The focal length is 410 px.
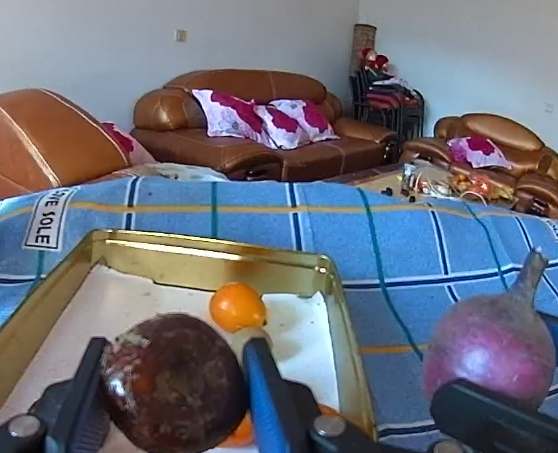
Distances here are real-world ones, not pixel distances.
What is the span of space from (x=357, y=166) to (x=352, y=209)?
2.71 m

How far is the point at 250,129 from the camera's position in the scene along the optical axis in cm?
243.7

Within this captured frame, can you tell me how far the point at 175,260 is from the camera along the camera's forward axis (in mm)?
319

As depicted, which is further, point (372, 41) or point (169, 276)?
point (372, 41)

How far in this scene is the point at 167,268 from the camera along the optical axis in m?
0.32

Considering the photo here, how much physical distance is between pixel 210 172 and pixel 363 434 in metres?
1.64

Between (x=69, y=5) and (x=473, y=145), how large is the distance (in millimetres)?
3210

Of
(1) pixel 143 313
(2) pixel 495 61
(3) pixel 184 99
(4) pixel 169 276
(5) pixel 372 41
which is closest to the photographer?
(1) pixel 143 313

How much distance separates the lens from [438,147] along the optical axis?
3.28 m

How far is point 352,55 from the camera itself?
4.35 m

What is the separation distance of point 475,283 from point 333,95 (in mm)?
3782

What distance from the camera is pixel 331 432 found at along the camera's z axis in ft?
0.26

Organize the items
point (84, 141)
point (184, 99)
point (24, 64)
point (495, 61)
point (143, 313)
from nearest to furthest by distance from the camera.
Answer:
point (143, 313), point (84, 141), point (24, 64), point (184, 99), point (495, 61)

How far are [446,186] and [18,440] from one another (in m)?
2.17

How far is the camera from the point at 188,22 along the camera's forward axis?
264.6 centimetres

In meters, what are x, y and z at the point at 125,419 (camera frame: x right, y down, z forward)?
(-0.035, 0.047, 0.084)

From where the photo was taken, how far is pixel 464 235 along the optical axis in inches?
16.41

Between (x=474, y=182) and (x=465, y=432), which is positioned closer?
(x=465, y=432)

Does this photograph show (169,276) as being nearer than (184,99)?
Yes

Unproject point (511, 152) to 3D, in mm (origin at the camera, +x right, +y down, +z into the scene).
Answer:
(2161, -673, 3233)

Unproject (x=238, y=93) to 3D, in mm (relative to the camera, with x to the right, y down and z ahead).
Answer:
(-264, -956, 2820)

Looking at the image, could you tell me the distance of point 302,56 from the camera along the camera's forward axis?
12.116ft

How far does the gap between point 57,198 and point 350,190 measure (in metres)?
0.30
